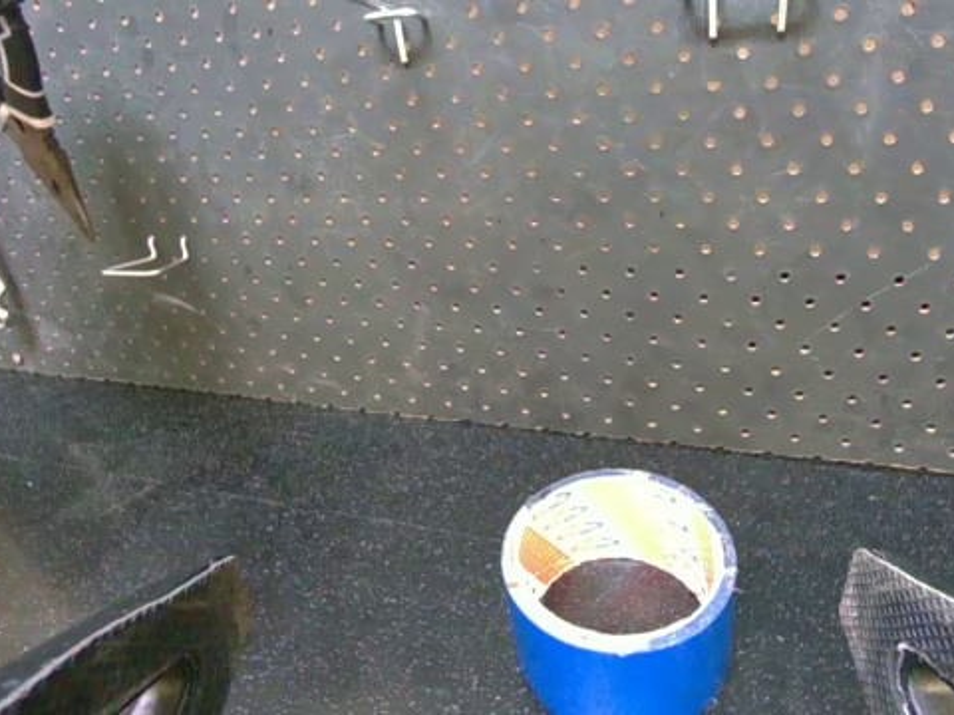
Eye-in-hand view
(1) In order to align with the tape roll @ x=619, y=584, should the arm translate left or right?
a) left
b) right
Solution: b) right
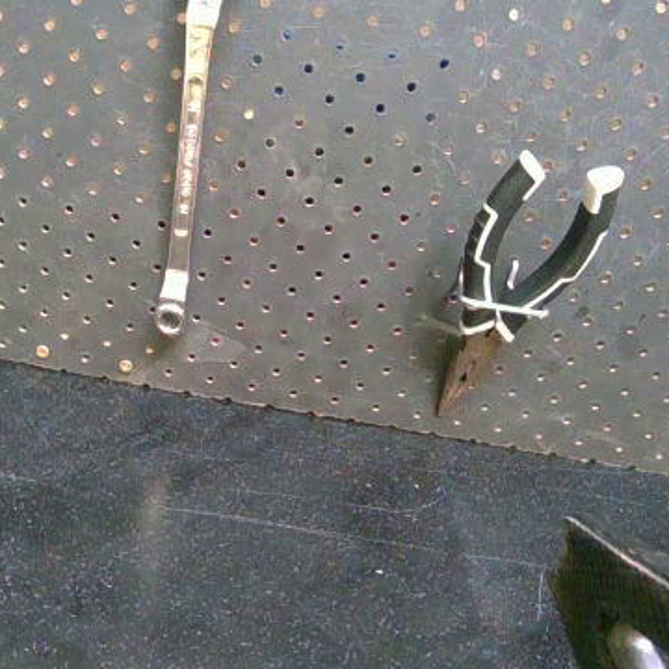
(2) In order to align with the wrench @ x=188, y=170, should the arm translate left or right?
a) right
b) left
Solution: b) left
